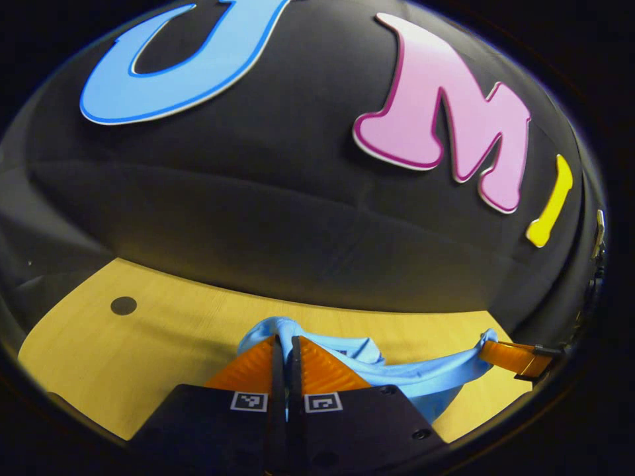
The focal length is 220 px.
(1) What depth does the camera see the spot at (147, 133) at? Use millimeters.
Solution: 157 millimeters or so.
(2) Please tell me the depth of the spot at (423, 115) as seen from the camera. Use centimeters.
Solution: 19.0 centimeters or so.
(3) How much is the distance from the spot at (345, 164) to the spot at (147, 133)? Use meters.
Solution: Approximately 0.236 meters.
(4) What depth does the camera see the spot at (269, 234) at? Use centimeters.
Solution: That's 26.8 centimeters.
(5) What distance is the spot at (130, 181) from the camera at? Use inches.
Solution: It's about 7.5 inches away.
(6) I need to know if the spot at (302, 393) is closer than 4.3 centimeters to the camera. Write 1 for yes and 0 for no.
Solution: 0
